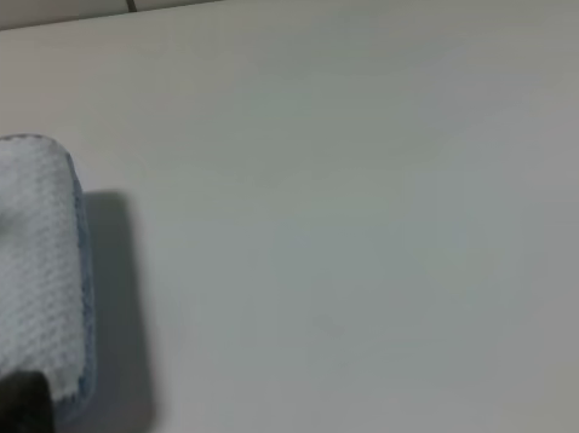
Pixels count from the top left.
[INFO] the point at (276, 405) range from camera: 402 mm
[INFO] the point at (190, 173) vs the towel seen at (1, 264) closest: The towel seen at (1, 264)
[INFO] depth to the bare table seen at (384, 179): 505 mm
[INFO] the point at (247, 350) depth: 426 mm
